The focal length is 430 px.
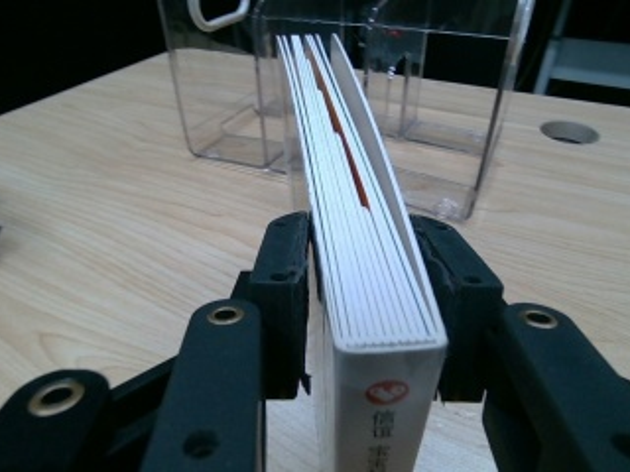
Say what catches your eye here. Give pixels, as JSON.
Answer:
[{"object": "clear divided holder", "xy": [455, 109]}]

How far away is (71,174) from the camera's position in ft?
1.19

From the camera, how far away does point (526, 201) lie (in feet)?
1.00

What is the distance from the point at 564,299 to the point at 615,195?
0.13 metres

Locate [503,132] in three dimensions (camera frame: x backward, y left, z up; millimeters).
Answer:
(-393, -174, 96)

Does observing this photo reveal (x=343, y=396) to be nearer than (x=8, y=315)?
Yes

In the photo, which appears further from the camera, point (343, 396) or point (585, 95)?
point (585, 95)

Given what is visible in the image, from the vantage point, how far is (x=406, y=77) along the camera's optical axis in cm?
35.2

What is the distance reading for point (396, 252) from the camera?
0.277 feet

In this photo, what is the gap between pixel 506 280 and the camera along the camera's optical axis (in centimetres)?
24.5

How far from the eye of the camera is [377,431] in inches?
3.11

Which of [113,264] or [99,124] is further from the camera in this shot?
[99,124]

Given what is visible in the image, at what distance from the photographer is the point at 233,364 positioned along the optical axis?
5.9 cm

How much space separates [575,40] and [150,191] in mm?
1694

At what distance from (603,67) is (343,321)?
1842 millimetres

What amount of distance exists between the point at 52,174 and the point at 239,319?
36.8 centimetres

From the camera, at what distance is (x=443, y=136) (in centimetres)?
39.0

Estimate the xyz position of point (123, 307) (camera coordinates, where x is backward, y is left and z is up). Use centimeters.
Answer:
(-24.1, 10.7, -4.0)
